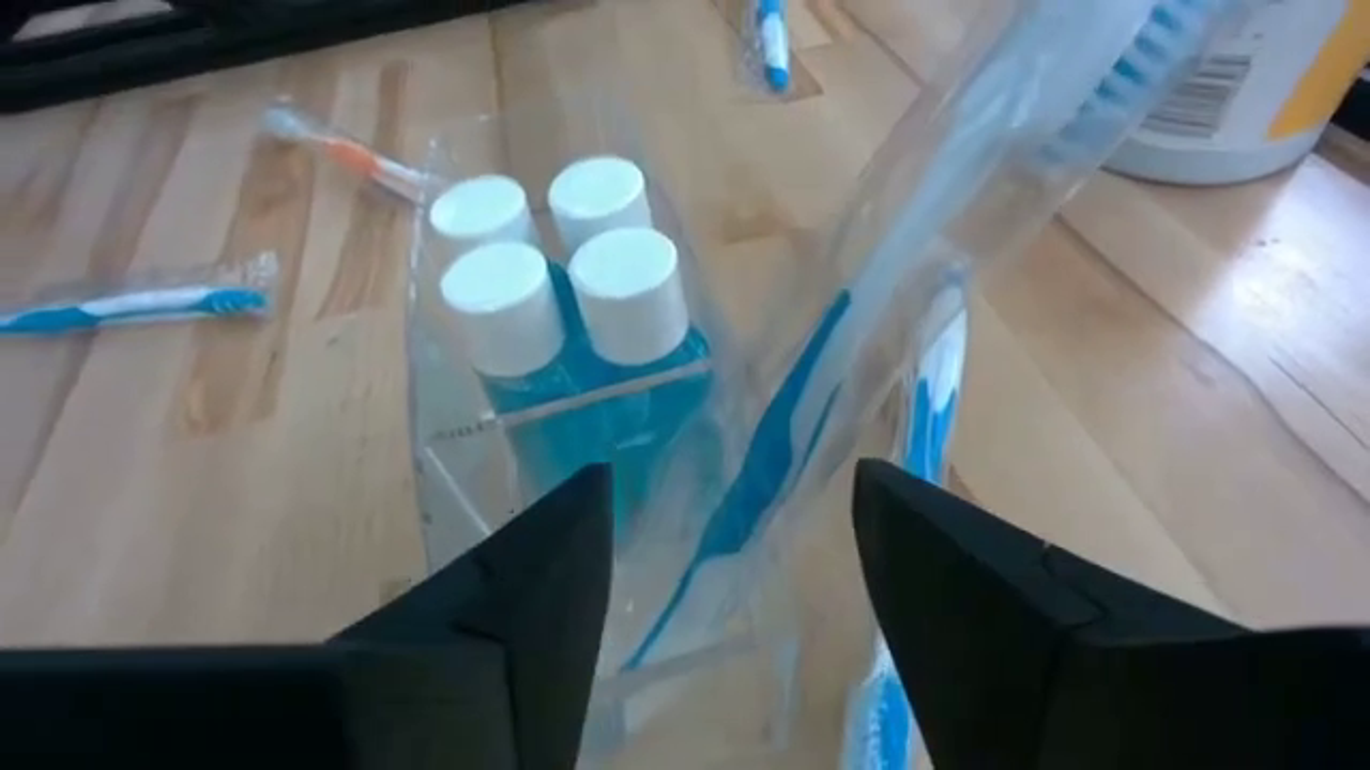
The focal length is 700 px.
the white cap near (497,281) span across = 2.1 centimeters.
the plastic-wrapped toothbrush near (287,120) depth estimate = 39.3 centimeters.
